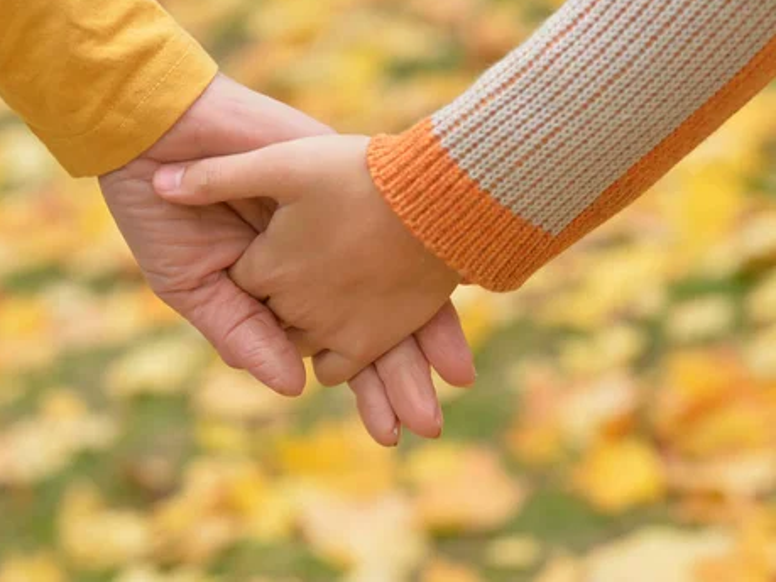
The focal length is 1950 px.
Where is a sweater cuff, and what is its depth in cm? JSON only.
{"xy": [455, 212], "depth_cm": 74.8}
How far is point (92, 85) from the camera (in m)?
0.792
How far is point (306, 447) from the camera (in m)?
1.020
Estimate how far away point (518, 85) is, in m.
0.735
